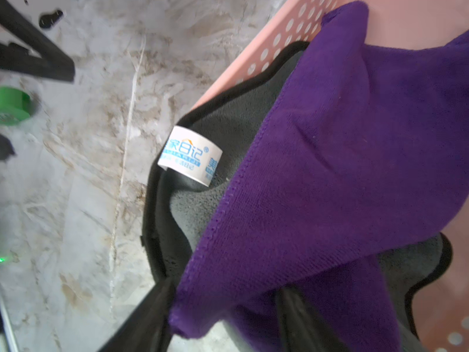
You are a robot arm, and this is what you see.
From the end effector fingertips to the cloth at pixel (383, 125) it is six inches.
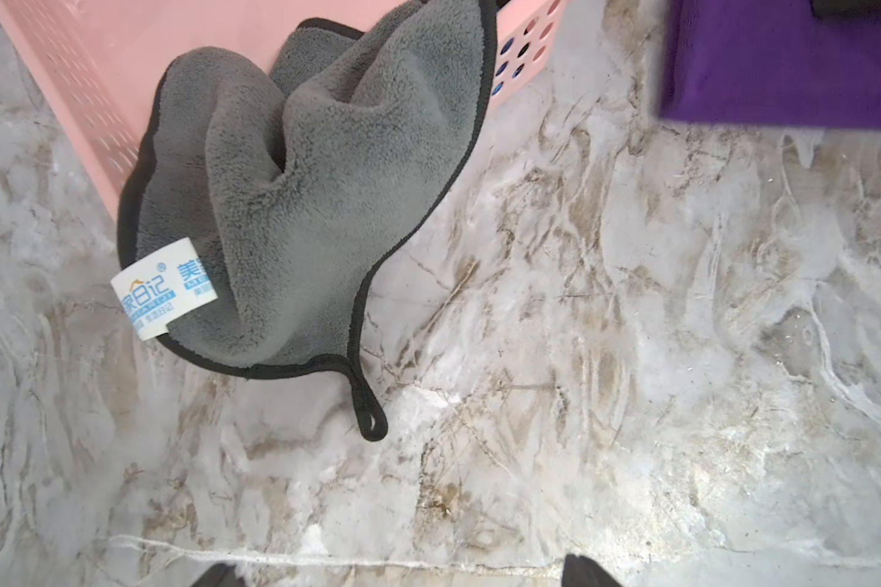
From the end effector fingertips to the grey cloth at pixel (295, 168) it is five inches.
